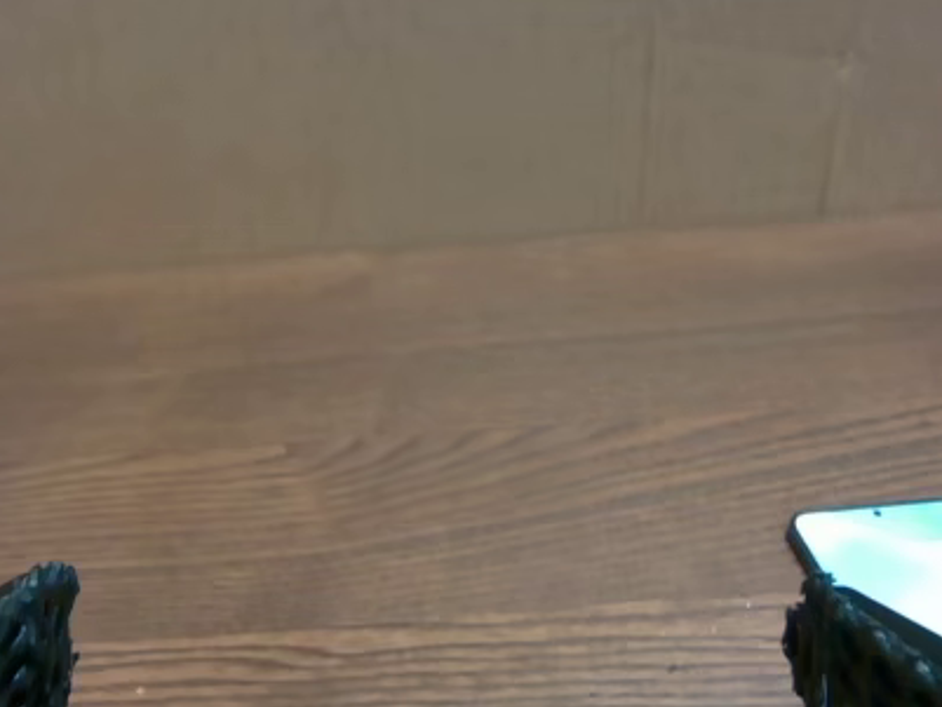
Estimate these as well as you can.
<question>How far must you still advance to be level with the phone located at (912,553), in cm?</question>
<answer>approximately 16.1 centimeters</answer>
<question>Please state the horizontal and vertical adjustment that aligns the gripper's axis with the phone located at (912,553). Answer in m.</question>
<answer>right 0.186 meters, down 0.131 meters</answer>
